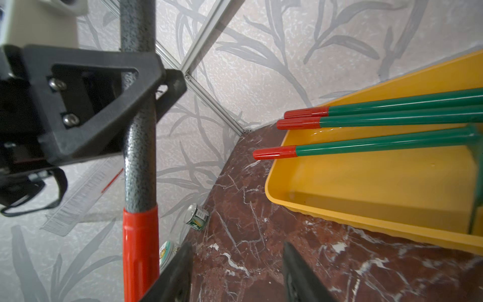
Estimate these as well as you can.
How far the fingers are from the red grip seen at (139, 223)? Answer in centimeters. A rough figure will do. Answer: 8 cm.
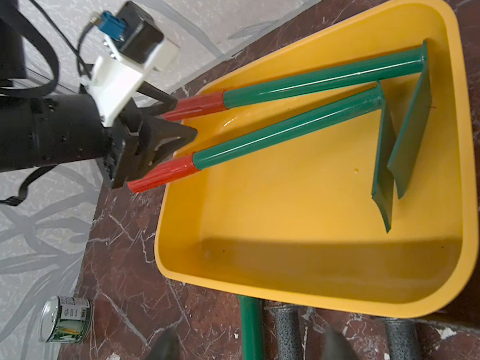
How far the fingers are from the red grip seen at (176, 168)? Answer in centimeters. A rough figure will do. Answer: 34 cm.
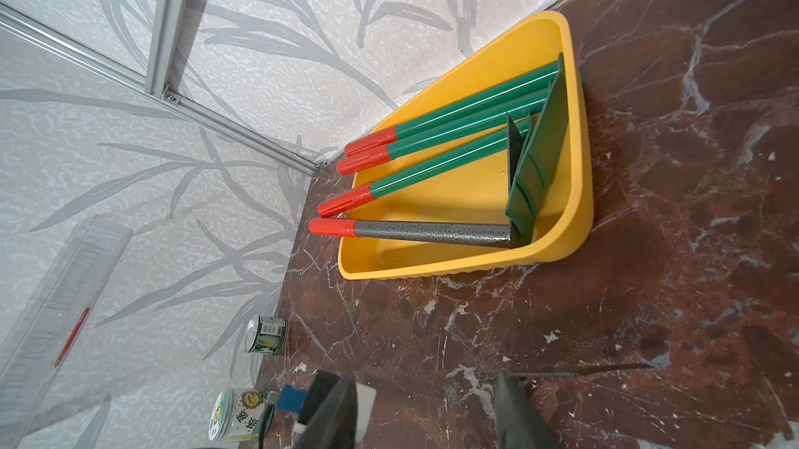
How far the fingers are from the red grip seen at (386, 135)? Answer in centimeters. A rough figure will do. Answer: 40 cm.
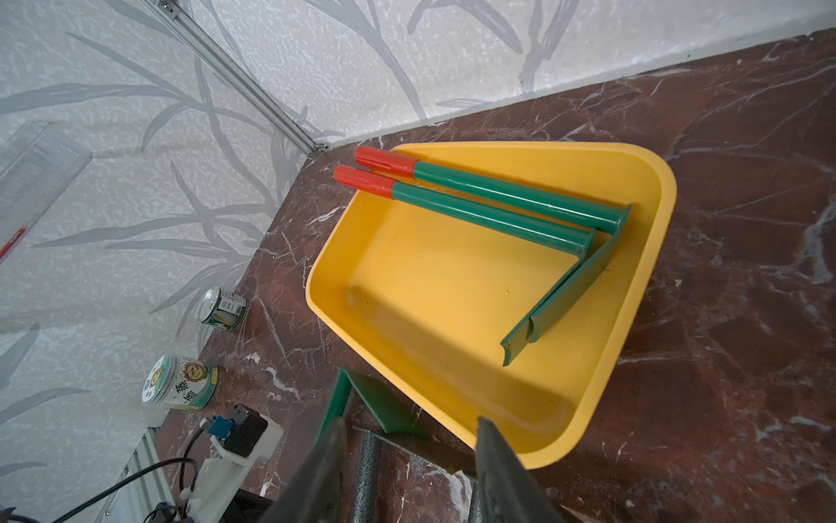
How far the fingers are from the red grip seen at (355, 178)? Answer in centimeters. A rough figure will do. Answer: 36 cm.
